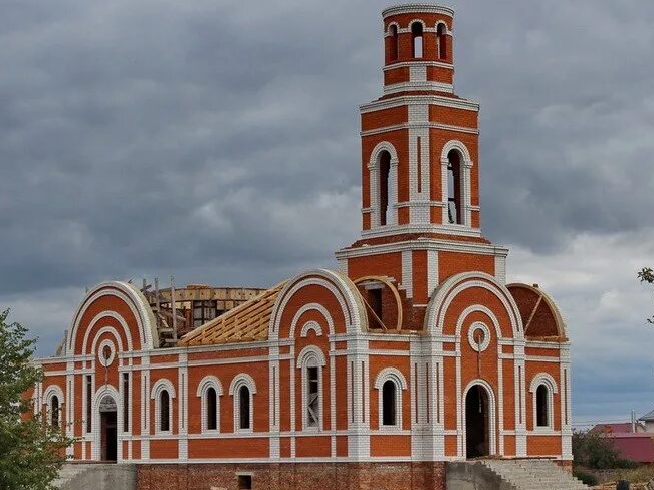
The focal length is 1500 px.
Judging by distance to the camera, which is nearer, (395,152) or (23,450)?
(23,450)

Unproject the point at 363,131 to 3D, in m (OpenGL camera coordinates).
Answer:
(1.41, 4.43, -58.16)

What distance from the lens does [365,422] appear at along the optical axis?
2099 inches

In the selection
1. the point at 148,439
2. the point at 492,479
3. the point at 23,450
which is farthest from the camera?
the point at 148,439

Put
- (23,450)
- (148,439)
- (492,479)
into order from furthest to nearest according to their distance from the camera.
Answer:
1. (148,439)
2. (492,479)
3. (23,450)

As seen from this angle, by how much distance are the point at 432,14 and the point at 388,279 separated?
33.9ft

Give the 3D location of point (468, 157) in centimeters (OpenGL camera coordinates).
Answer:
(544, 337, -5746)

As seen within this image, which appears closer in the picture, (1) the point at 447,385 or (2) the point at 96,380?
(1) the point at 447,385

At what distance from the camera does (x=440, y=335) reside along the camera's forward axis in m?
54.6

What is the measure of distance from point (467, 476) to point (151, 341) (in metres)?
16.2

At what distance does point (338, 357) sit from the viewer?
54167 mm

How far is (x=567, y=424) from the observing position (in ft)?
194

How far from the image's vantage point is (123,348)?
6426 cm

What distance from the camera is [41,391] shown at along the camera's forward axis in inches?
2663

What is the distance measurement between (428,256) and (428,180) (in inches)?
118

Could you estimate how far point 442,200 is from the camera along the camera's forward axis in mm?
56538

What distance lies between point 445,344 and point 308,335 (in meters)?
5.06

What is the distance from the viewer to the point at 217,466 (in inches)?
2308

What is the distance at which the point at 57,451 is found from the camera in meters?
34.3

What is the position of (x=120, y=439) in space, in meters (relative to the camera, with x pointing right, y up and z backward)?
(-8.73, -8.20, -63.16)

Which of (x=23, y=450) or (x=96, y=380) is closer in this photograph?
(x=23, y=450)

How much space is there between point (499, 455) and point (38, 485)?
84.2 ft

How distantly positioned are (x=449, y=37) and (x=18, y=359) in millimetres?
28717
